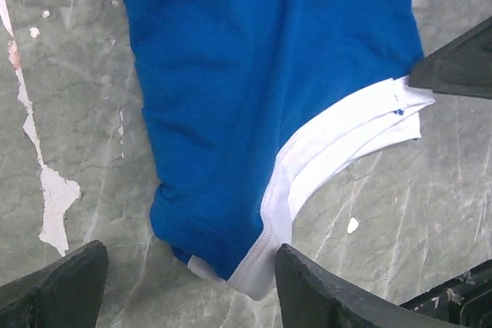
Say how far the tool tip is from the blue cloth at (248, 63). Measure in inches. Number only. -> 3.3
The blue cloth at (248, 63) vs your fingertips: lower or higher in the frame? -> higher
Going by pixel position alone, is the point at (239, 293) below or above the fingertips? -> below
